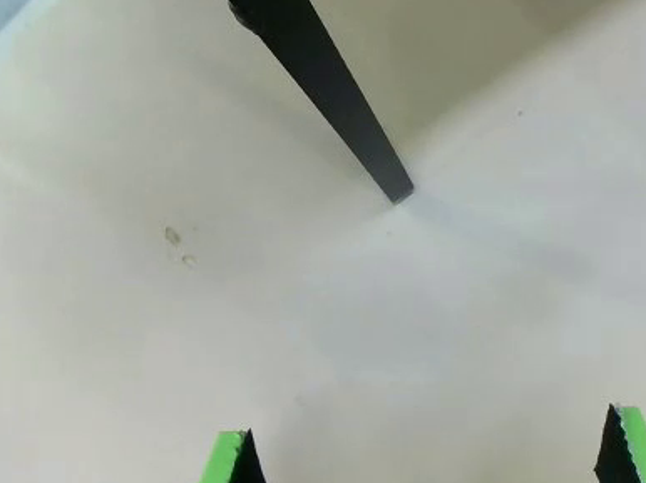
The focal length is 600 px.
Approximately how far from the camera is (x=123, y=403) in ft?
0.887

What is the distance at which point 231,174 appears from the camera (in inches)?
10.69

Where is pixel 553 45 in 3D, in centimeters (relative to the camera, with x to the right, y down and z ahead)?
(9.9, -8.8, 24.5)

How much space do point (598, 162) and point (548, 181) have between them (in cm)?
2.4

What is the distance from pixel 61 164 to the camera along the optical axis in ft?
0.976

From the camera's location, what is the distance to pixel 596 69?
0.238 m

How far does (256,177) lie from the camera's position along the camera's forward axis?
26.8cm

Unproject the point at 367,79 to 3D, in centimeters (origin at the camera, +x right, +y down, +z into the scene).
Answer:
(1.9, -7.2, 26.1)

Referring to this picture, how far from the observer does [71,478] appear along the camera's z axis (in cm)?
27.3

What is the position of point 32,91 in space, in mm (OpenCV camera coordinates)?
(-166, -86, 311)

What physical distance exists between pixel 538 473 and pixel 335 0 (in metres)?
0.230

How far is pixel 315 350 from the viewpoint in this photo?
0.823ft

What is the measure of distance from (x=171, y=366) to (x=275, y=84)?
0.137m

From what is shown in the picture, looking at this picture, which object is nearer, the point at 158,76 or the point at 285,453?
the point at 285,453

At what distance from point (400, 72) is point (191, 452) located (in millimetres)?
194

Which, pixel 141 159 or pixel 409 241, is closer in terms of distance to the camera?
pixel 409 241

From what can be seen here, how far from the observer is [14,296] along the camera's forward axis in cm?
29.5

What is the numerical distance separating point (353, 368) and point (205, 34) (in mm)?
177

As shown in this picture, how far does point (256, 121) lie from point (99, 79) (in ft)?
0.320

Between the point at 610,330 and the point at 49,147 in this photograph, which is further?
the point at 49,147

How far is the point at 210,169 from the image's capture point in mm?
274
